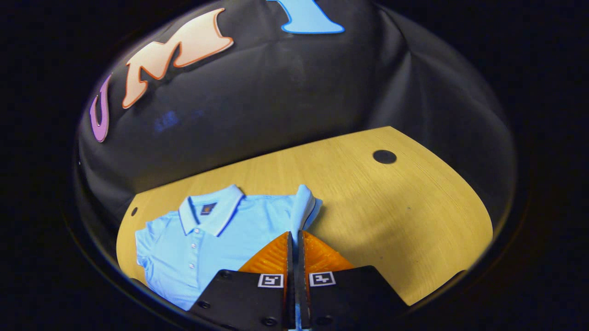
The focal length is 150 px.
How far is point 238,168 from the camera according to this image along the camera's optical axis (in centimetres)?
35.5

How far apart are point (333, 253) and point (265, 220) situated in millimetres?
150

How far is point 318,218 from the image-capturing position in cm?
20.5

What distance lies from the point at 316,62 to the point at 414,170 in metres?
0.352

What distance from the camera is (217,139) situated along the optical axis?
1.073 ft

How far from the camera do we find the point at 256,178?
0.313 metres

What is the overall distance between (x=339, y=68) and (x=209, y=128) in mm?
368

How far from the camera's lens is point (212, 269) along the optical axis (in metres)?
0.143

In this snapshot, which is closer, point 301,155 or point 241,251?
point 241,251

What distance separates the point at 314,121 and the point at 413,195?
30.2cm

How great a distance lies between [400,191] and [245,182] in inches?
12.05

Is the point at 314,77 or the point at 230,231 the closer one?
the point at 230,231

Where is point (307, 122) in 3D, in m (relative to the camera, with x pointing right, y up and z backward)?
(0.033, 0.137, -0.363)

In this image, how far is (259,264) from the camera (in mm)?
78

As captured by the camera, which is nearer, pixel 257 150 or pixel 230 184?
pixel 230 184

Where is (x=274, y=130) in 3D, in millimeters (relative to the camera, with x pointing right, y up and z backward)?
(-49, 109, -355)

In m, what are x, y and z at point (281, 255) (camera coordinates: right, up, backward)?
(-0.010, -0.073, -0.092)

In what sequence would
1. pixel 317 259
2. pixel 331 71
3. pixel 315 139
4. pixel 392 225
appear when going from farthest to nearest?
pixel 315 139 > pixel 331 71 > pixel 392 225 > pixel 317 259

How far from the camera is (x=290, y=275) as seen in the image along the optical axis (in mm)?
67

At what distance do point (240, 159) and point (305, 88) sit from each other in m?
0.267

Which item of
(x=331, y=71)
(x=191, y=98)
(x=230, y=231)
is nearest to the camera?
(x=230, y=231)

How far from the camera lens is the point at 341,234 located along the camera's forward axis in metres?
0.174

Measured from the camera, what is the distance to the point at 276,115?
329 millimetres
